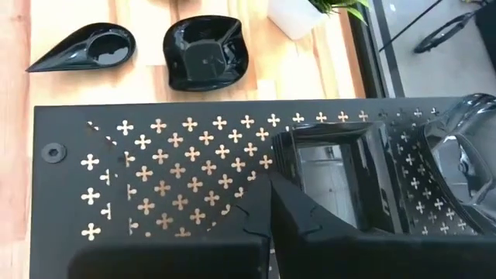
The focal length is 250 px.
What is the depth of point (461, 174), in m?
0.16
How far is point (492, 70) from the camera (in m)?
1.69
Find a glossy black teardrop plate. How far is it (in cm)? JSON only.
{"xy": [98, 46], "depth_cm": 25.1}
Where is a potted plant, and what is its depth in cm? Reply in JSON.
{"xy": [295, 15], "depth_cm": 28.7}
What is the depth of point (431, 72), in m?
1.55
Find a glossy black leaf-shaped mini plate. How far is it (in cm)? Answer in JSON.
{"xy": [205, 51], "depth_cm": 26.7}
